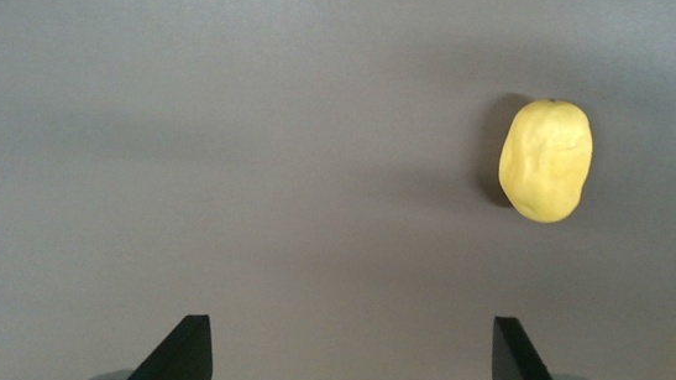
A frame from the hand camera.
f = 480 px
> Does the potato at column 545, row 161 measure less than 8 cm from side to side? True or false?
True
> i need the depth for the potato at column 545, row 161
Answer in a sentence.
I'd say 29.5 cm.
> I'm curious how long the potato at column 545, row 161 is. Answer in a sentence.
I'd put the potato at column 545, row 161 at 8.0 cm.
